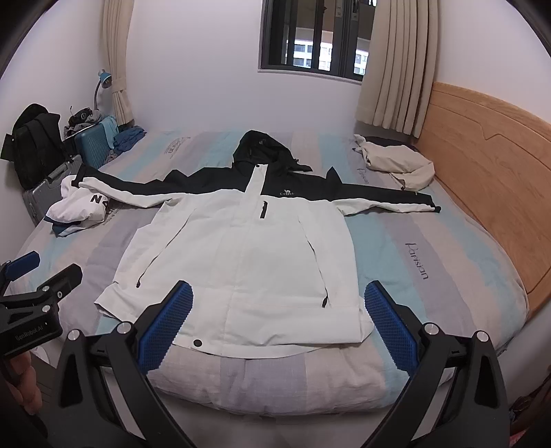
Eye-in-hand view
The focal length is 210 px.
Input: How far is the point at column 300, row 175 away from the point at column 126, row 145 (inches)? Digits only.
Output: 45.6
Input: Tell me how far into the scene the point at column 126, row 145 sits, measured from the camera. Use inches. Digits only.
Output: 41.7
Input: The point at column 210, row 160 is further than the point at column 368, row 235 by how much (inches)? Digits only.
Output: 15.0
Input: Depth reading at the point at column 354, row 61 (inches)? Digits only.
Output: 39.4
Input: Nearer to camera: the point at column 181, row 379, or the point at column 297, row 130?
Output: point at column 181, row 379
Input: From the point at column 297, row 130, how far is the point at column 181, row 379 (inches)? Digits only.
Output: 52.4
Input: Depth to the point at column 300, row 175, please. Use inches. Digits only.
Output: 33.0
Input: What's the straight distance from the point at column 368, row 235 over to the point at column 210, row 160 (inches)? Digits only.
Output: 30.5
